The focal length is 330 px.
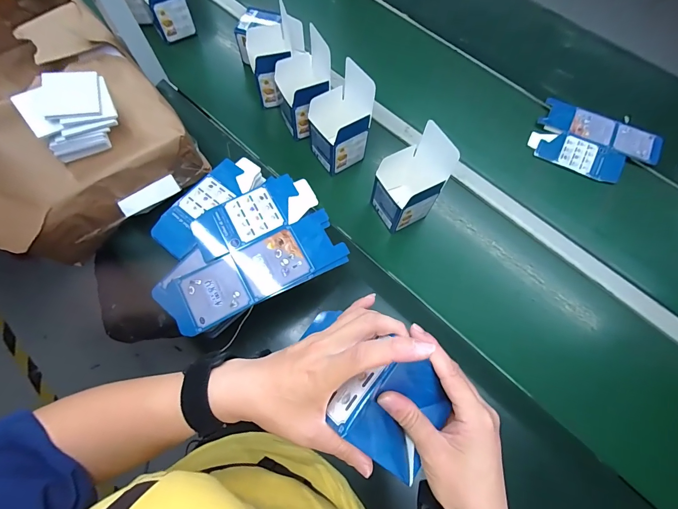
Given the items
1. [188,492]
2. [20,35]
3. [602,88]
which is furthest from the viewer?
[602,88]

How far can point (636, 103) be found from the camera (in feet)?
2.289

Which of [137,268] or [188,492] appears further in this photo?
[137,268]

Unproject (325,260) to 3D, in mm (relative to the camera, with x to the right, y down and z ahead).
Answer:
(-19, 8, 467)

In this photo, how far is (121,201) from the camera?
563 mm

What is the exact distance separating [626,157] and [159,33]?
3.449 feet

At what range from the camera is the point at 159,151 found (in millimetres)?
554

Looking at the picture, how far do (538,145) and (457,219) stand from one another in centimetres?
24.6

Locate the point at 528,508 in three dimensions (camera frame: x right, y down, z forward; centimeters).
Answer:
(30.5, 40.9, 53.8)

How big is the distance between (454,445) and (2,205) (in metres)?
0.686

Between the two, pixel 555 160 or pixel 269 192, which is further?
pixel 555 160

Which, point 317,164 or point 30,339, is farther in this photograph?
point 30,339

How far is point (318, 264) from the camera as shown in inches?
18.26

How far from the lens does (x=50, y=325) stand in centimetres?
123.8

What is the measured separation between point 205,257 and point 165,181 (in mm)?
209

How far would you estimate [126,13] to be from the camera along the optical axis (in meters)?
0.598

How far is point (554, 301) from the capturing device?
601 millimetres

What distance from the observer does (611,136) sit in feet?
2.224

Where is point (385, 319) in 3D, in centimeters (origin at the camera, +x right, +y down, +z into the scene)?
(3.5, 4.9, 25.4)

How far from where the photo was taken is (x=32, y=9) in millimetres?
693

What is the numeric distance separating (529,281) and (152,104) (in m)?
0.746

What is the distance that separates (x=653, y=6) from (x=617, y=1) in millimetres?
163

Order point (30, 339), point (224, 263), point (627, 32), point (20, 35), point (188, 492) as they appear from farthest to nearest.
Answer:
point (627, 32) > point (30, 339) > point (20, 35) > point (224, 263) > point (188, 492)
